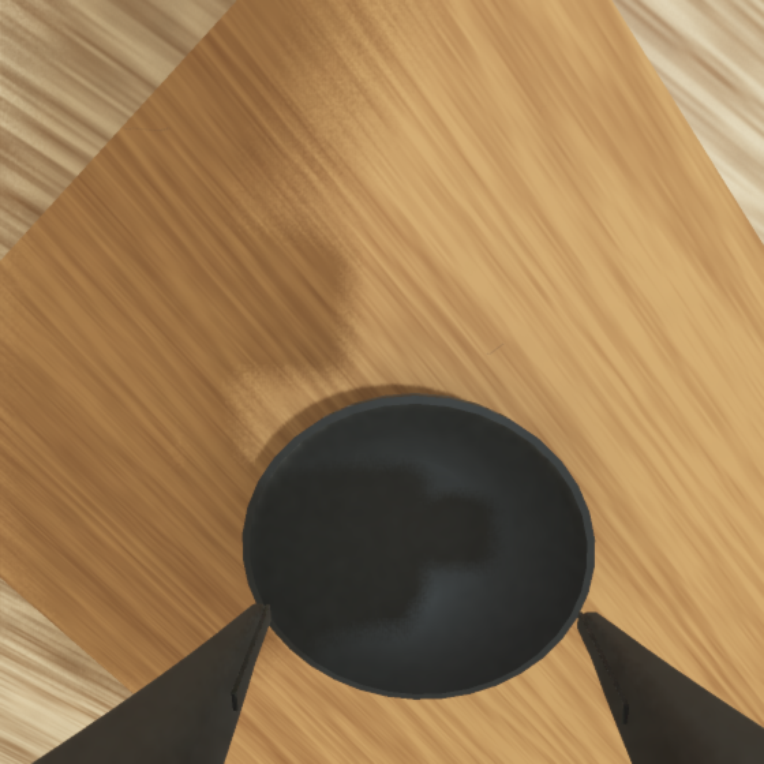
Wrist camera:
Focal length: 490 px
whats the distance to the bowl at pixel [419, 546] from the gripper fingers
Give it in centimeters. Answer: Approximately 11.7 cm
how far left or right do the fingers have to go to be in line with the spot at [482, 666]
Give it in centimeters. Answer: Right 3.1 cm
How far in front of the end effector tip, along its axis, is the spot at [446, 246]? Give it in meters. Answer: Approximately 0.106 m
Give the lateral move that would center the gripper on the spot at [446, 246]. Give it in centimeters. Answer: Right 1.2 cm
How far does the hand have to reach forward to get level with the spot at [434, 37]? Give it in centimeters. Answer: Approximately 10.4 cm
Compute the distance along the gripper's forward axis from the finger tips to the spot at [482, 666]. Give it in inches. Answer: Approximately 3.0 in
